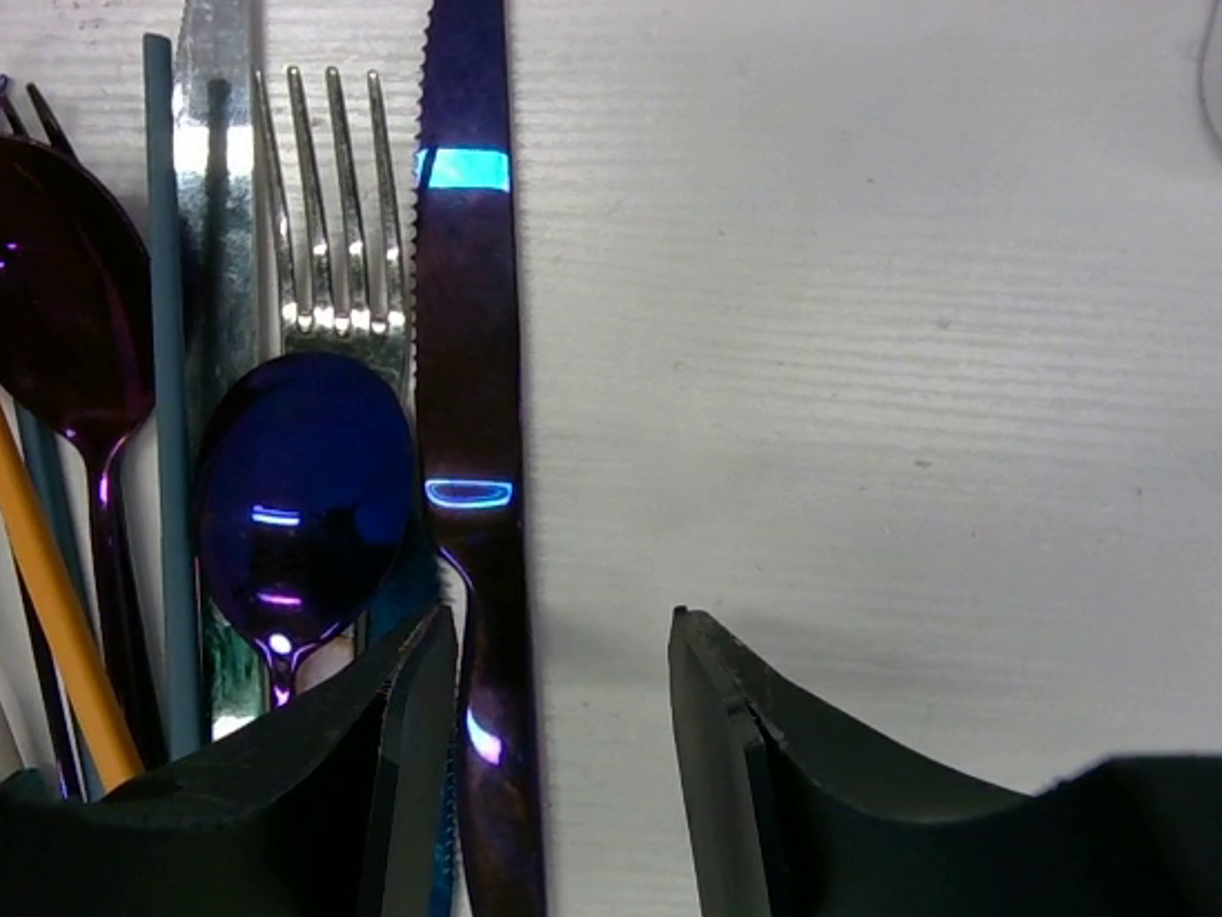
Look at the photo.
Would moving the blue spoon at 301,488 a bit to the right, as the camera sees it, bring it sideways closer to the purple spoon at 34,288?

No

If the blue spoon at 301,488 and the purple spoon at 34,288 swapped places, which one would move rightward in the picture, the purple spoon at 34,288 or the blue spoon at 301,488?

The purple spoon

